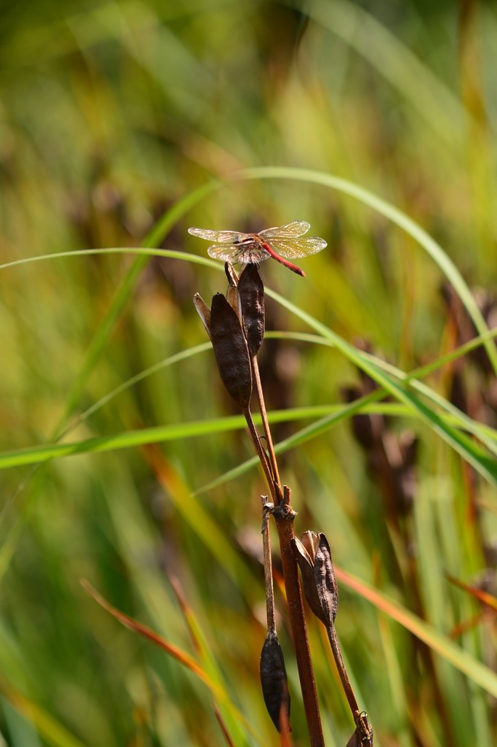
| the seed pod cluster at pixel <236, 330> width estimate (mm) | 22 |
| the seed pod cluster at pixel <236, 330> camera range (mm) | 429 |
